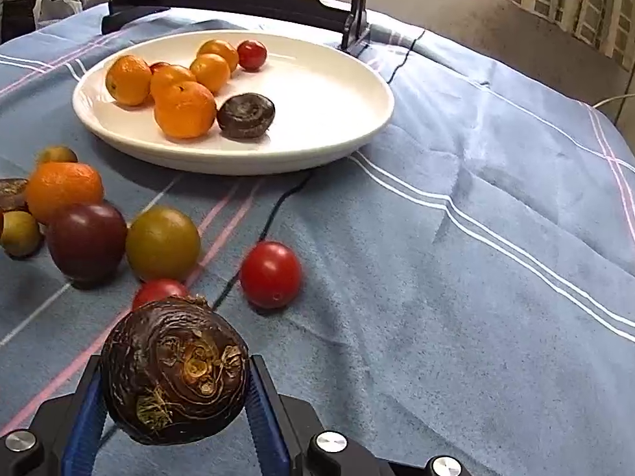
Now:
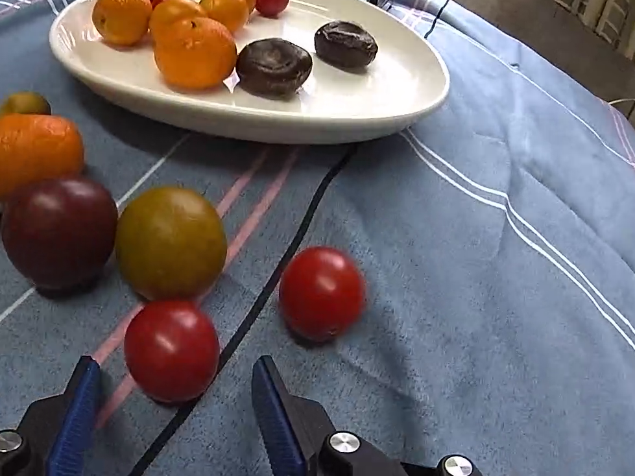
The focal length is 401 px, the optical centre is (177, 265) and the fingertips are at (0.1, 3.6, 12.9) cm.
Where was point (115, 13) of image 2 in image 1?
[123, 81]
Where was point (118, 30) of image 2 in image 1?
[126, 94]
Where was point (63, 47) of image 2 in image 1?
[83, 109]
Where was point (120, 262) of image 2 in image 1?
[130, 262]
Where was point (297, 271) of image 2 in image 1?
[250, 259]
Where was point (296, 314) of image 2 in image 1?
[251, 290]
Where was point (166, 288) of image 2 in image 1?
[159, 275]
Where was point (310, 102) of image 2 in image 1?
[273, 141]
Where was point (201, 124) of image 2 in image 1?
[189, 165]
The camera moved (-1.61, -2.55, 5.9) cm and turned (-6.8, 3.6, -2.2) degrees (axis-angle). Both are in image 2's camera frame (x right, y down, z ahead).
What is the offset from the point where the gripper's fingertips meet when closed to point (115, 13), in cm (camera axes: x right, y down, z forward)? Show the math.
In image 1: (123, 81)
Lens distortion: too large to triangulate
Estimated depth ≈ 21.4 cm
Right of the camera ≈ -3.9 cm
Down from the camera ≈ -15.8 cm
Offset = (right, down, depth) - fingertips = (-3.9, -15.8, 21.4) - (0.1, 3.6, 12.9) = (-4.0, -19.4, 8.5) cm
If I closed now, would that point be between the fingertips? no
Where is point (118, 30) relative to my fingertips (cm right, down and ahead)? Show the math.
In image 1: (126, 94)
Lens distortion: too large to triangulate
Estimated depth ≈ 22.2 cm
Right of the camera ≈ -3.8 cm
Down from the camera ≈ -15.0 cm
Offset = (right, down, depth) - fingertips = (-3.8, -15.0, 22.2) - (0.1, 3.6, 12.9) = (-3.9, -18.6, 9.3) cm
If I closed now, would that point be between the fingertips? no
